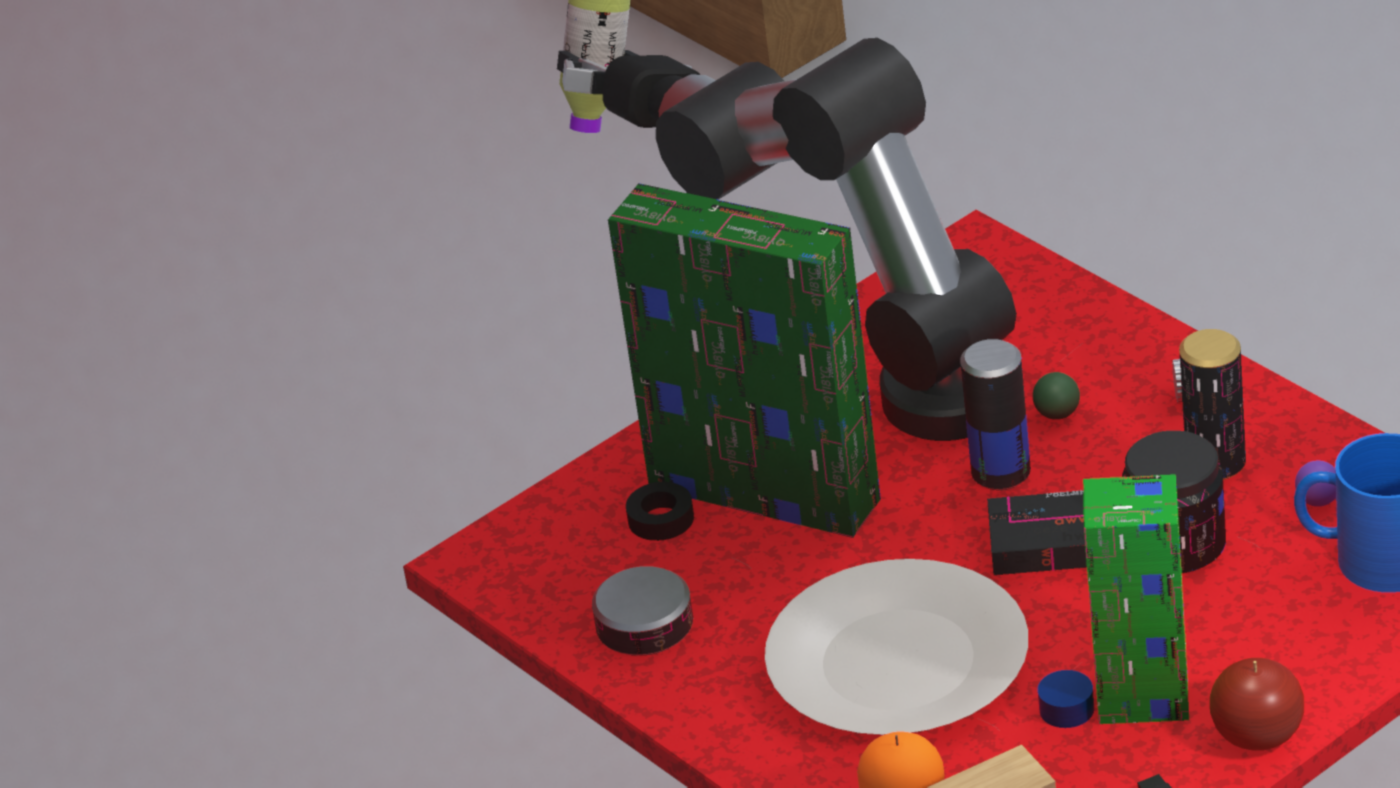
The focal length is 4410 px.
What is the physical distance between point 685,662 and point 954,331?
395 millimetres

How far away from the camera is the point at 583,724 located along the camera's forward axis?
4716mm

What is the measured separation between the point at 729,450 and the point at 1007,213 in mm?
1547

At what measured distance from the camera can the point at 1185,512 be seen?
373.9 centimetres

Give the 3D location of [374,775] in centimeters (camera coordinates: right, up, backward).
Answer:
(-34.6, -40.5, -468.9)

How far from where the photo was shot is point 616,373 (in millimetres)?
5198

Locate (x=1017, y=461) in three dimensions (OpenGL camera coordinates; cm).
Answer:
(27.9, -5.9, -388.4)

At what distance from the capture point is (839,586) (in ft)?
12.464

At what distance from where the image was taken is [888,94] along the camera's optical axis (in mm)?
3866

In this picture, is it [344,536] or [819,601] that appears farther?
[344,536]

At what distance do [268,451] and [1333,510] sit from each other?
1.693 meters

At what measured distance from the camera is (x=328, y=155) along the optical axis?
18.466ft

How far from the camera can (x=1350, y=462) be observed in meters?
3.743

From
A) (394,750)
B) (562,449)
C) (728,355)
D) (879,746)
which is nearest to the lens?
(879,746)

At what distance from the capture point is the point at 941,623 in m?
3.765

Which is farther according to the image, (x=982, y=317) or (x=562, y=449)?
(x=562, y=449)

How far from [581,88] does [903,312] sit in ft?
1.351
